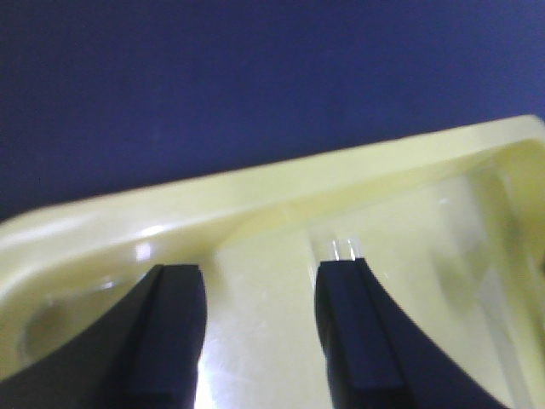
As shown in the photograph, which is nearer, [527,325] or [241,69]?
[241,69]

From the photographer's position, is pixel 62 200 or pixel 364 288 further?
pixel 62 200

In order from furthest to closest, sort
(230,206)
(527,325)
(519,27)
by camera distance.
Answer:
(519,27) → (527,325) → (230,206)

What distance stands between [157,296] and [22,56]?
11.0cm

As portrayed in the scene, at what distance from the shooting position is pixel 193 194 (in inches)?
5.63

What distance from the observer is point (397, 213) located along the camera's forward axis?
23.7cm

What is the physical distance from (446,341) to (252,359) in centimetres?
12.7

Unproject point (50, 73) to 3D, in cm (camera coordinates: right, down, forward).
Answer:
(-7.8, -4.2, 15.6)

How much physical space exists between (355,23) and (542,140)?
0.461 ft

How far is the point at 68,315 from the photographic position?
0.148m

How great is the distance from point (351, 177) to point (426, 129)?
0.370ft

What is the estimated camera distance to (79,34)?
164mm

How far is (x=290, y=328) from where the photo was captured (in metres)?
0.189

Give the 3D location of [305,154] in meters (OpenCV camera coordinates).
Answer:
(0.022, -0.017, 0.213)

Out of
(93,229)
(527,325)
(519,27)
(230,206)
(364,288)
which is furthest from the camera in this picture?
(519,27)

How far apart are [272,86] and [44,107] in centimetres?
10.4

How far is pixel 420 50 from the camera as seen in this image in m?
0.282

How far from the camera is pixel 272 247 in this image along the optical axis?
7.52 inches

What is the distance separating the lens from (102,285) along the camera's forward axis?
0.155 meters

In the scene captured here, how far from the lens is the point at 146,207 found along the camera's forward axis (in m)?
0.134

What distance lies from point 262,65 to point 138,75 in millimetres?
64

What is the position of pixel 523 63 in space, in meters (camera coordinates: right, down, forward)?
(0.219, -0.104, 0.356)

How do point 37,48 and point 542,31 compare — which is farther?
point 542,31
